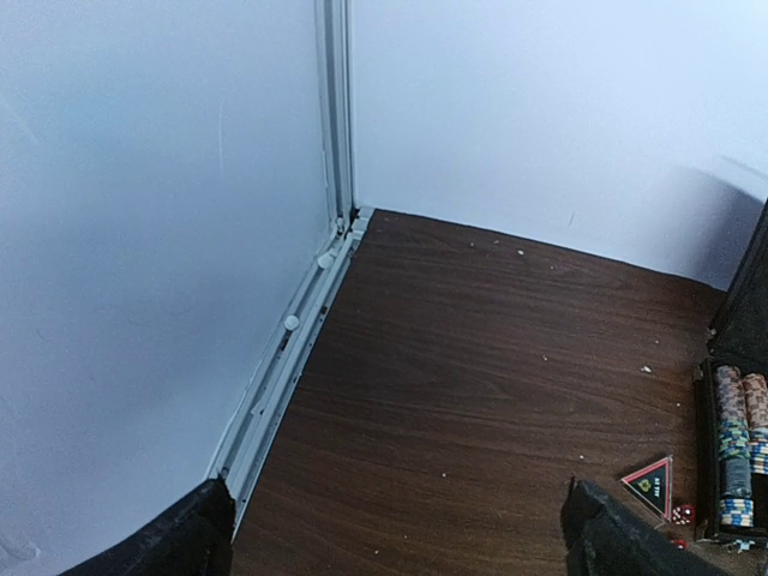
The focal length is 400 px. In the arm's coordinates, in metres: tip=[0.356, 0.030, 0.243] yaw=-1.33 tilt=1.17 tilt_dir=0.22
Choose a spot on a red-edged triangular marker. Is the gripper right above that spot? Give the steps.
Red-edged triangular marker: at (649, 483)
Spot straight below the gripper: (385, 570)
Gap right in the image ≈ 0.246 m
Gap up in the image ≈ 0.055 m
Image right, in the arm's axes = (cos(yaw), sin(yaw)) = (cos(-1.33), sin(-1.33)) = (0.238, -0.971)
Image up, in the arm's axes = (-sin(yaw), cos(yaw)) = (0.971, 0.238)
Move = gap right × image right + gap up × image up = 0.246 × (0.238, -0.971) + 0.055 × (0.971, 0.238) = (0.112, -0.226) m
Target = tip + move = (0.356, 0.030) + (0.112, -0.226) = (0.468, -0.196) m
Length of the move = √(0.112² + (-0.226)²) = 0.252 m
Lined up (within 0.02 m)? 0.252 ≥ 0.02, so no
